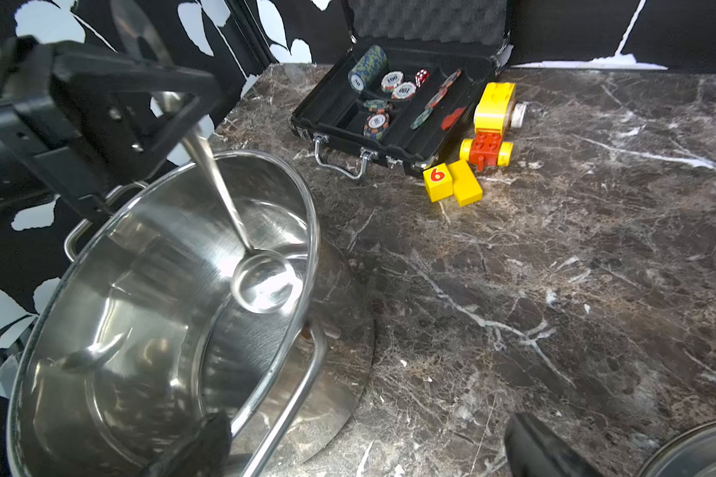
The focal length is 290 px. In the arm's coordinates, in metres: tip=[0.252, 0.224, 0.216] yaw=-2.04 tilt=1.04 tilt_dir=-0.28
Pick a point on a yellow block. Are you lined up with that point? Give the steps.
Yellow block: pixel (468, 193)
Where the gripper would land, going straight down: (436, 440)
Gap right in the picture ≈ 0.071 m
Gap up in the picture ≈ 0.245 m
Picture right, in the arm's axes = (cos(yaw), sin(yaw)) = (cos(-2.04), sin(-2.04)) = (-0.452, -0.892)
Picture up, in the arm's axes = (-sin(yaw), cos(yaw)) = (0.892, -0.452)
Move = gap right · picture right + gap up · picture up = 0.071 · (-0.452, -0.892) + 0.245 · (0.892, -0.452) = (0.186, -0.174) m
New position = tip + move = (0.252, 0.224) + (0.186, -0.174) = (0.438, 0.050) m
Length of the move = √(0.186² + (-0.174)²) = 0.255 m
Lined up (within 0.02 m)? 0.255 ≥ 0.02, so no
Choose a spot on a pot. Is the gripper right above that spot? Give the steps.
Pot: pixel (145, 354)
Where the gripper would land, going straight down: (436, 440)
Gap right in the picture ≈ -0.284 m
Gap up in the picture ≈ 0.072 m
Picture right, in the arm's axes = (cos(yaw), sin(yaw)) = (cos(-2.04), sin(-2.04)) = (-0.452, -0.892)
Picture up, in the arm's axes = (-sin(yaw), cos(yaw)) = (0.892, -0.452)
Move = gap right · picture right + gap up · picture up = -0.284 · (-0.452, -0.892) + 0.072 · (0.892, -0.452) = (0.193, 0.221) m
New position = tip + move = (0.252, 0.224) + (0.193, 0.221) = (0.445, 0.445) m
Length of the move = √(0.193² + 0.221²) = 0.293 m
Lined up (within 0.02 m)? 0.293 ≥ 0.02, so no
